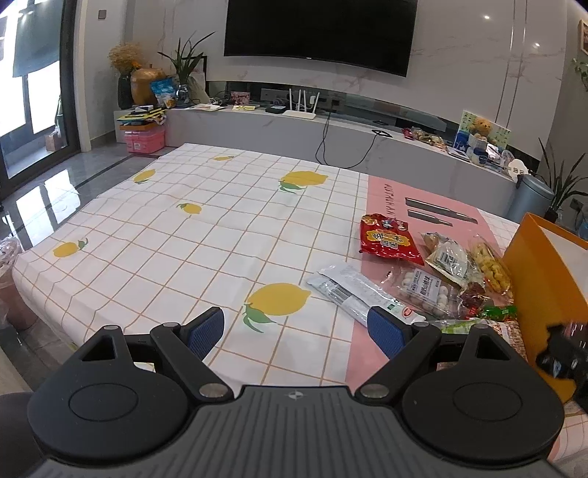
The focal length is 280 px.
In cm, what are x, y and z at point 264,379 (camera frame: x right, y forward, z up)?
(-2.7, 21.4, -11.5)

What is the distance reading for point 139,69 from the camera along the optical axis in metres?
1.519

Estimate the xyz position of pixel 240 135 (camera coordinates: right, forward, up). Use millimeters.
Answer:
(-339, 1586, 676)

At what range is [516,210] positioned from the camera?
48.05 inches

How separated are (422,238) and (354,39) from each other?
1.429 m

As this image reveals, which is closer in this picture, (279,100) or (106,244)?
(106,244)

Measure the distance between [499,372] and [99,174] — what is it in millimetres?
2025

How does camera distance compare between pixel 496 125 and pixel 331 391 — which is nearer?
pixel 331 391

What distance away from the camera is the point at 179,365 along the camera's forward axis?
69 mm

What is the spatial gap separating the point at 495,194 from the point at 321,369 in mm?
1678

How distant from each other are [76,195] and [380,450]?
1833 mm

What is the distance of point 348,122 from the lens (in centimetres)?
152.1

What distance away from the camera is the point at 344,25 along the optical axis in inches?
46.70

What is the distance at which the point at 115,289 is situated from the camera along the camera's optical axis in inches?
10.45

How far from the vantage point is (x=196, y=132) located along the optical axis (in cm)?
163.7

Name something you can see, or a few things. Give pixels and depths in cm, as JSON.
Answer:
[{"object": "long silver packet", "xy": [353, 291], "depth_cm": 29.4}, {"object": "tablecloth", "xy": [206, 235], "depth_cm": 36.3}, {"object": "red packet", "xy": [390, 239], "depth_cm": 35.0}]

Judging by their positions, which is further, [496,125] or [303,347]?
[496,125]

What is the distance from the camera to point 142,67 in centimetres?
161.5
